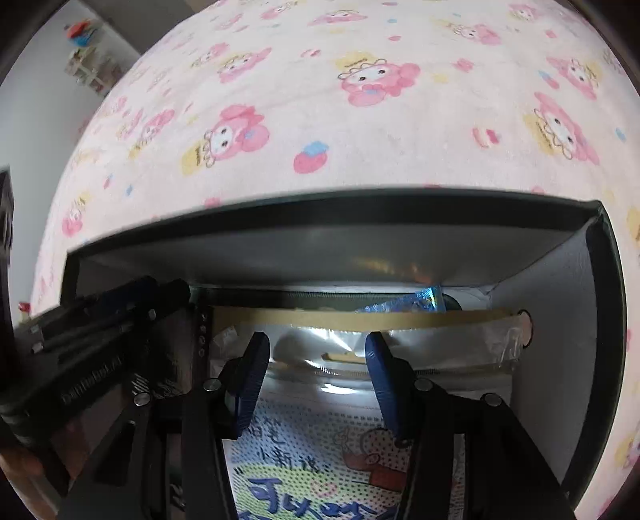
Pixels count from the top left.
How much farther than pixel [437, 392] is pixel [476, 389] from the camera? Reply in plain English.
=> My estimate is 3.6 cm.
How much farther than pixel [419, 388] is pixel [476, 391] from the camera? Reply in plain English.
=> My estimate is 3.2 cm.
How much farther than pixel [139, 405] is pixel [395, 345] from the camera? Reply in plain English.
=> My estimate is 7.7 cm.
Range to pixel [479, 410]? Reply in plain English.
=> Pixel [479, 410] sits about 6.0 cm away.
